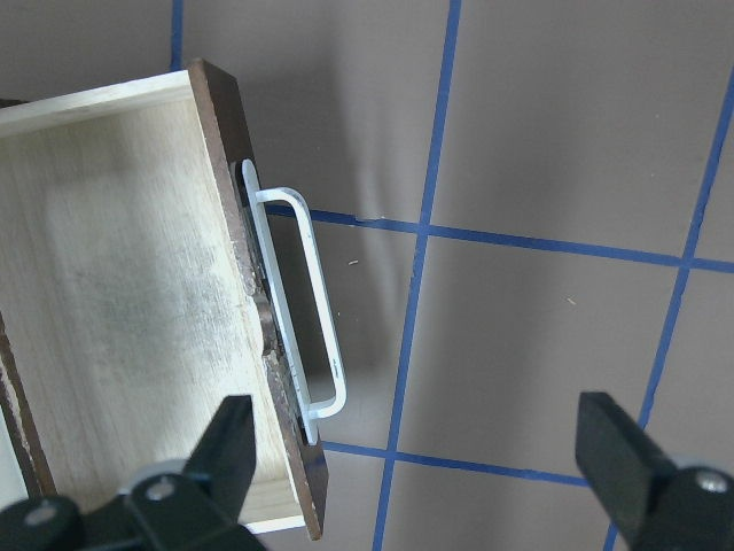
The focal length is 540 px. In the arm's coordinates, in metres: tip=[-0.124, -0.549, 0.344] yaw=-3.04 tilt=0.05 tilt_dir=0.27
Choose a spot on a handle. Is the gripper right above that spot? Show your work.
Handle: pixel (327, 408)
Spot straight below the gripper: (415, 236)
Error right in the picture ≈ -0.061 m
Error up in the picture ≈ -0.100 m
Picture right, in the arm's axes = (cos(yaw), sin(yaw)) = (cos(-3.04), sin(-3.04)) = (-0.995, -0.101)
Picture up, in the arm's axes = (-sin(yaw), cos(yaw)) = (0.101, -0.995)
Move = error right × picture right + error up × picture up = -0.061 × (-0.995, -0.101) + (-0.100) × (0.101, -0.995) = (0.051, 0.106) m
New position = tip + move = (-0.124, -0.549) + (0.051, 0.106) = (-0.073, -0.443) m
Length of the move = √(0.051² + 0.106²) = 0.118 m
Lined up (within 0.02 m)? 0.118 ≥ 0.02, so no
